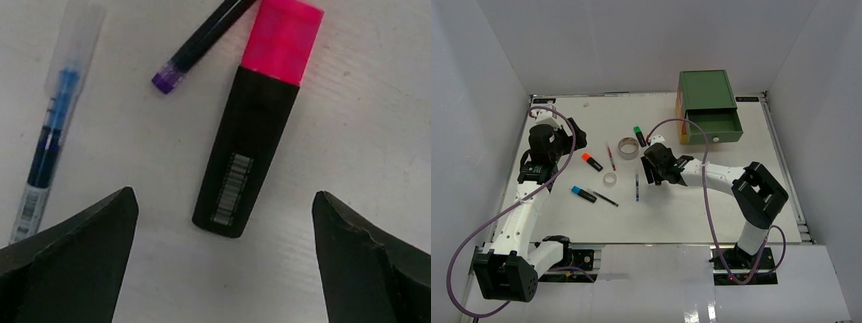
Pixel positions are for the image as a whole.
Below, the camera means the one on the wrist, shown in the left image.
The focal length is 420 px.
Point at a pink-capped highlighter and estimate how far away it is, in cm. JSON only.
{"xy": [261, 115], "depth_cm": 17.5}
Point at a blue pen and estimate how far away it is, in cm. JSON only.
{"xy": [55, 123], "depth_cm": 18.5}
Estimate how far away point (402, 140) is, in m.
0.192
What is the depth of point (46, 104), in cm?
18.4
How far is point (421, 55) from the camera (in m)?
0.186
